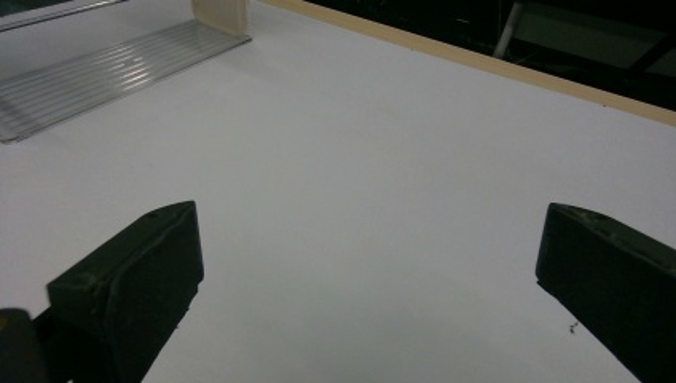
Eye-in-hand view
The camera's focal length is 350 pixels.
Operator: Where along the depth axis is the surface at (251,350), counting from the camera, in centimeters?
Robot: 16.2 cm, roughly.
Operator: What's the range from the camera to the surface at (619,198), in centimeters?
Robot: Its depth is about 24.6 cm.
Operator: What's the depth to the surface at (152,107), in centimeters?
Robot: Somewhere near 29.1 cm.
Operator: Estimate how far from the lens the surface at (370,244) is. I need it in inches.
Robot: 8.2 in, roughly.
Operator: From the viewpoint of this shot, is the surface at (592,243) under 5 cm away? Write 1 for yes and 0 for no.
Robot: 0
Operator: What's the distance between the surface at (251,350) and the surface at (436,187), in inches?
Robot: Roughly 6.2 in in a straight line.
